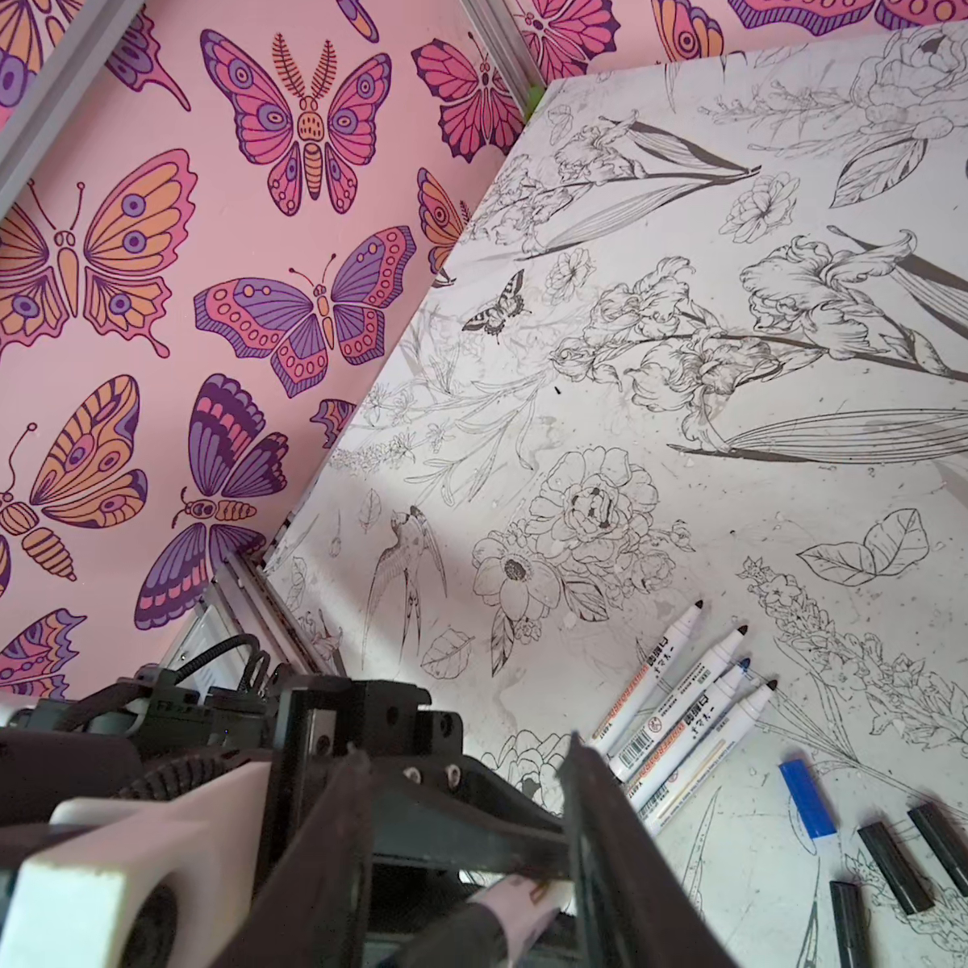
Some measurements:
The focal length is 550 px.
If I want the fingers aimed exactly at the black cap located at (x=940, y=835), how do I shift them without going forward?
=> right by 8.9 in, down by 6.8 in
Straight-line distance, gripper fingertips to the blue pen cap located at (x=795, y=771)?
=> 11.5 in
Give the depth of the white pen located at (x=682, y=630) relative to the camera.
=> 14.0 in
Do we move right or left to line up with the white pen located at (x=682, y=630)?
=> right
How far is the black cap located at (x=940, y=835) from me, looking through this camera?
=> 10.1 in
